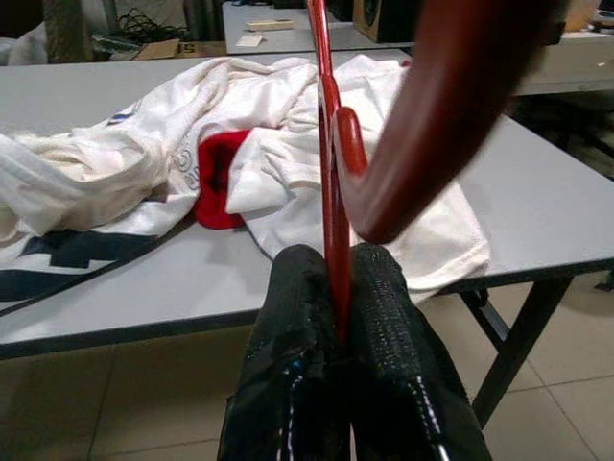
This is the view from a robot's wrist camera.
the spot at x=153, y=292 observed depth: 28 centimetres.
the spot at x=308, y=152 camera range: 30 centimetres.
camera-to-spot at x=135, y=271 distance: 29 centimetres.
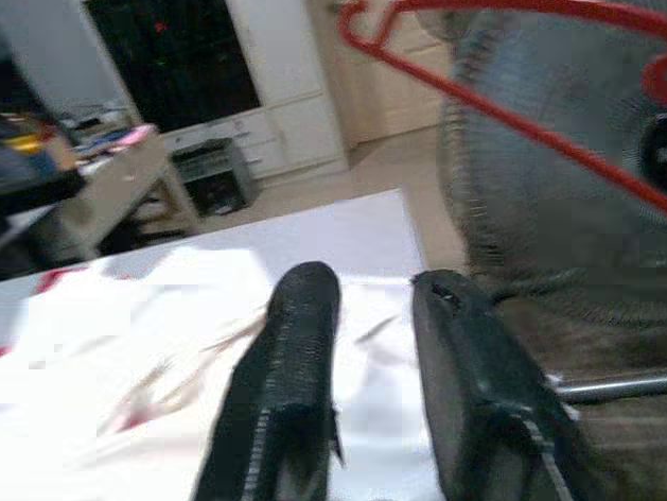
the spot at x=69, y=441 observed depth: 24 centimetres.
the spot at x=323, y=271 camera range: 9 centimetres.
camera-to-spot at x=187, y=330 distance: 27 centimetres.
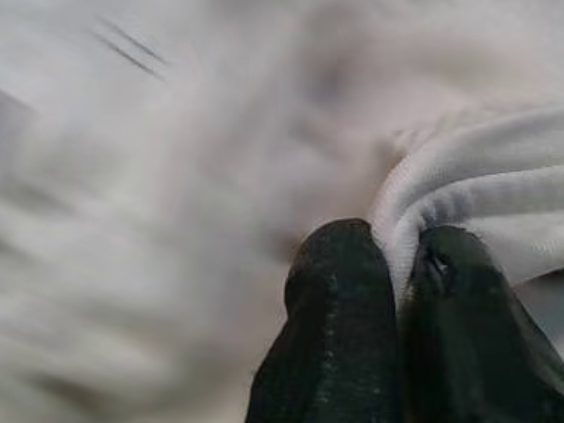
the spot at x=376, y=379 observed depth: 6 centimetres.
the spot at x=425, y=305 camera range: 7 centimetres.
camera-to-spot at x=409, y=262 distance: 9 centimetres.
